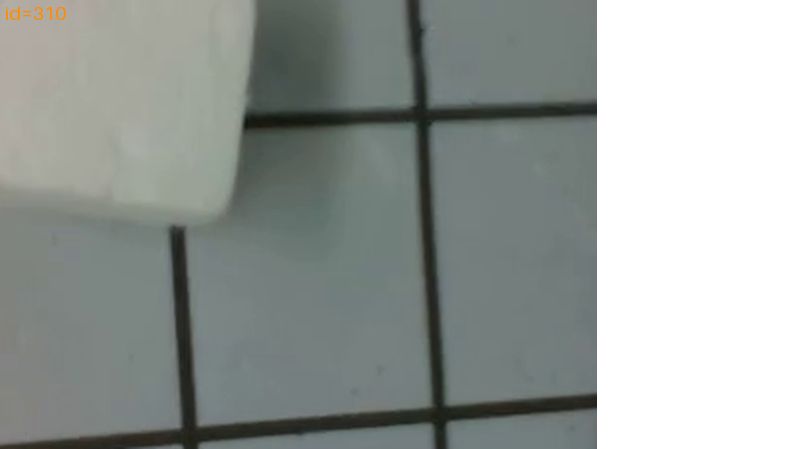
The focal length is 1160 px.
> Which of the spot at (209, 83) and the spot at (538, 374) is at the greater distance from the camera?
The spot at (538, 374)
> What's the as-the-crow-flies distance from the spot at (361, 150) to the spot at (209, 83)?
About 8 cm
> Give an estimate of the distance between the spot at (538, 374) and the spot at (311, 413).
About 6 cm
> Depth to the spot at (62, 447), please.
About 30 cm
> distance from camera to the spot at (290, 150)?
About 31 cm
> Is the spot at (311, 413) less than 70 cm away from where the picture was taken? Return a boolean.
True
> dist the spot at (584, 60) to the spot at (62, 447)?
About 18 cm
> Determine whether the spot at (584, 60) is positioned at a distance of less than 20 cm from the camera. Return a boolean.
False
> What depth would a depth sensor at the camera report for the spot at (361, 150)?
About 32 cm
